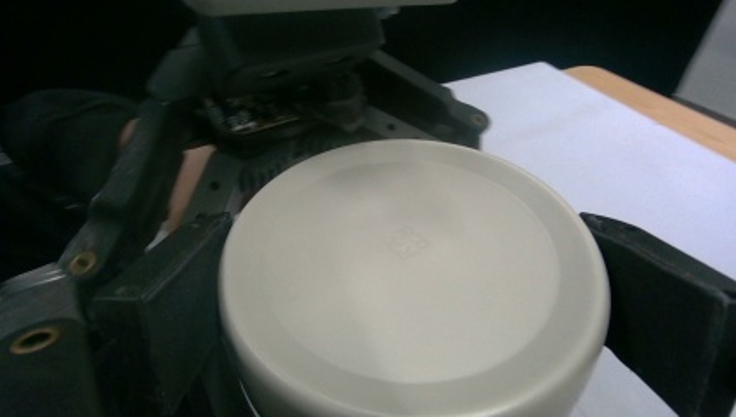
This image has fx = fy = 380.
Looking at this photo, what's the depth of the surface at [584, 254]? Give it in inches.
2.9 in.
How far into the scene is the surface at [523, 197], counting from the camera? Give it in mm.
86 mm.
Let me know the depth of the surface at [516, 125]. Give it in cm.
44.3 cm.
